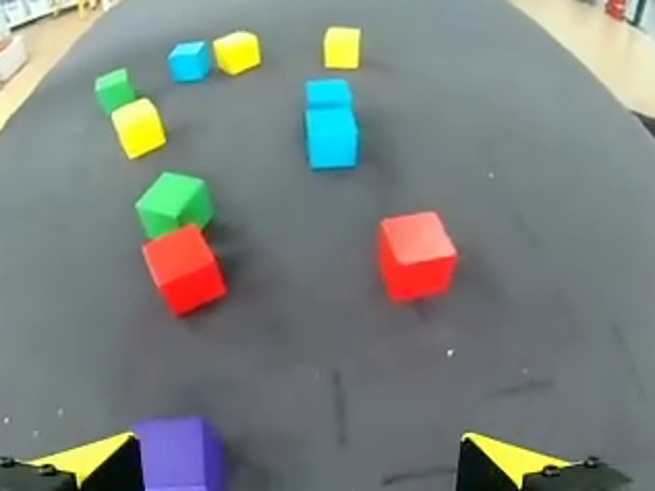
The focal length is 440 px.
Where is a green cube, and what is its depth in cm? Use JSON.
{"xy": [175, 199], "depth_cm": 23.1}
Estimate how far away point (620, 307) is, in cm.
21.3
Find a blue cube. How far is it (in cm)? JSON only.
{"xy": [332, 127], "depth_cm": 26.7}
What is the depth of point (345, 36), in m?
0.36
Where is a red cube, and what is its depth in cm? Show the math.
Location: (415, 251)
Endpoints: (409, 216), (425, 295)
Apparent size = √((425 − 409)² + (295 − 216)²) = 81 px
Actual size ≈ 4.0 cm
Depth = focal length × actual size ÷ apparent size = 440 × 4.0 ÷ 81 = 21.7 cm
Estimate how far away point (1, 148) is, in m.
0.34
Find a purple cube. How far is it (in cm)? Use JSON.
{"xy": [181, 446], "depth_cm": 14.9}
